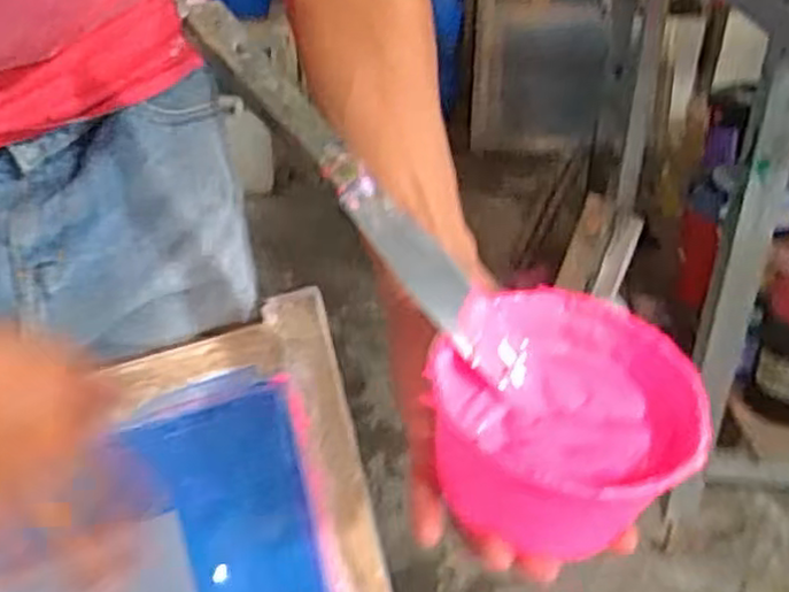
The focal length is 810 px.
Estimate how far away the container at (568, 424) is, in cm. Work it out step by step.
Edges: (433, 424), (712, 424)
Actual span ≈ 12.8 cm
Span in the image = 712 - 433 = 279 px
Distance = focal length × actual span / span in the image = 810 × 12.8 / 279 = 37.2 cm
